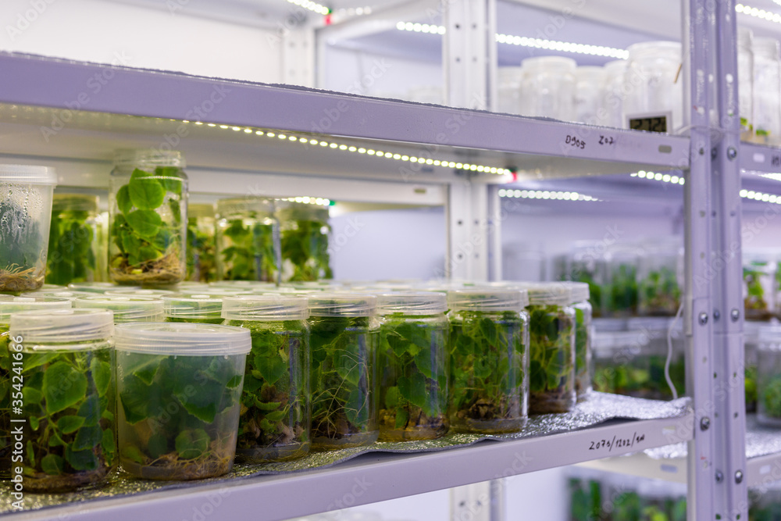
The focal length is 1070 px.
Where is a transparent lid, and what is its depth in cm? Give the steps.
Position in the image: (181, 339)
Endpoints: (114, 336), (250, 340)
Span in pixels = sqrt((250 - 114)^2 + (340 - 336)^2) = 136 px
Actual span: about 10.7 cm
Depth = focal length * actual span / span in pixels = 1070 * 10.7 / 136 = 84.2 cm
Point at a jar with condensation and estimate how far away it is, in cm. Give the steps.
Position in the image: (67, 397)
Endpoints: (64, 309), (69, 490)
Span in pixels = sqrt((69 - 64)^2 + (490 - 309)^2) = 181 px
Actual span: about 13.7 cm
Depth = focal length * actual span / span in pixels = 1070 * 13.7 / 181 = 81.0 cm
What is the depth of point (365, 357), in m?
0.970
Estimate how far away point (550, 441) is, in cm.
101.8
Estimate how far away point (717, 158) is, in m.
1.220
